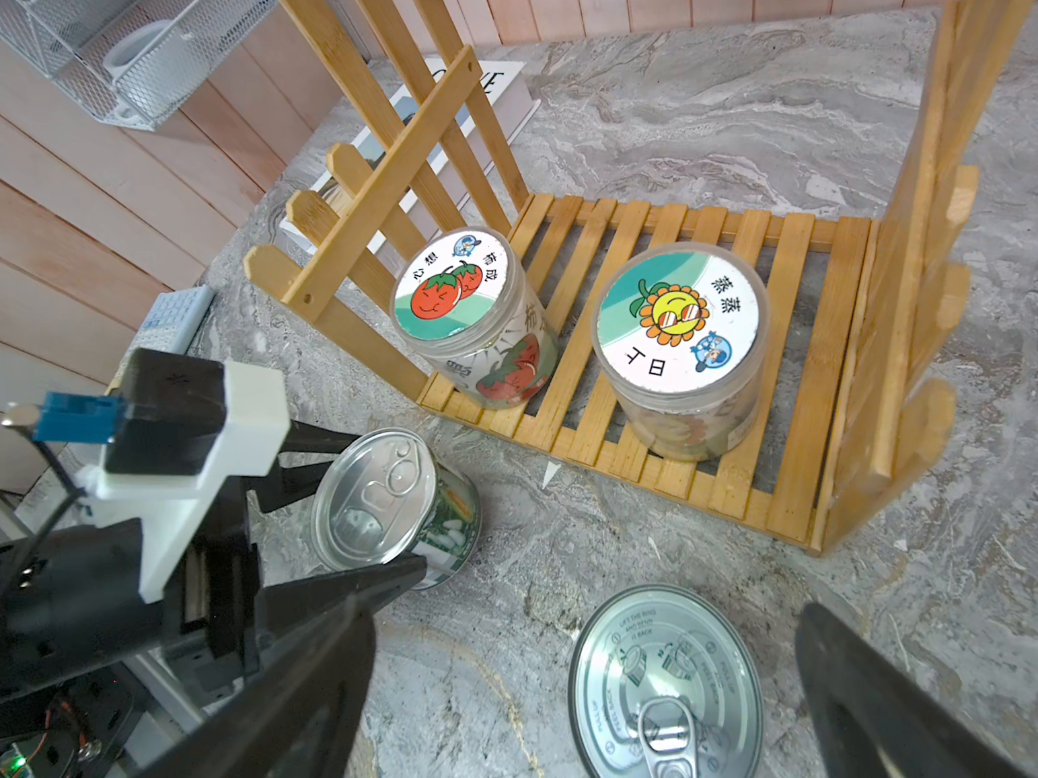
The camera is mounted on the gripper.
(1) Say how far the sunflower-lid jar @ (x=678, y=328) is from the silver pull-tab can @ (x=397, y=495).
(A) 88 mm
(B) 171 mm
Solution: B
